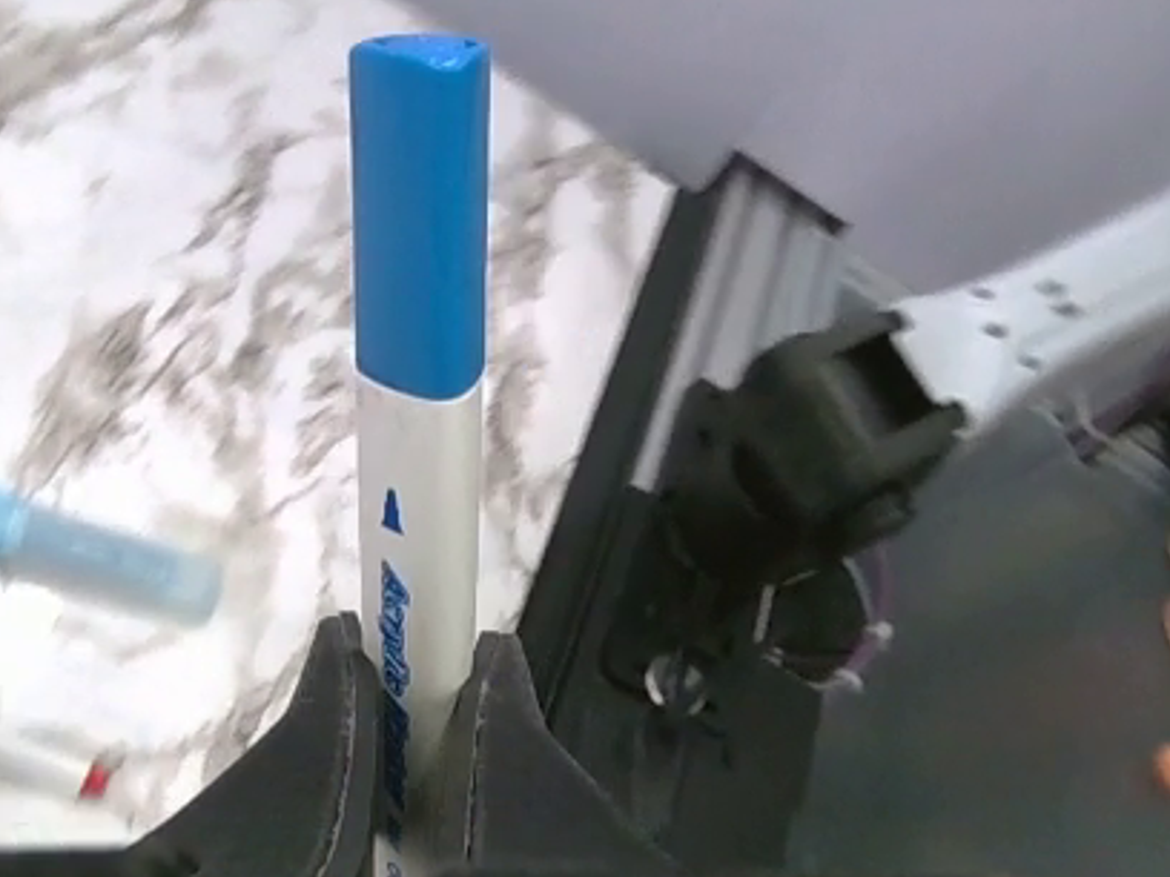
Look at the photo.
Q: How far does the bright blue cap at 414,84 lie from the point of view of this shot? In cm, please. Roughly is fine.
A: The depth is 10 centimetres.
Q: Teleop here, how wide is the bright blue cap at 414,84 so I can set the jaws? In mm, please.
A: Close to 12 millimetres.
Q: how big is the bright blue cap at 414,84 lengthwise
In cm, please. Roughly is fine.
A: 3 centimetres.
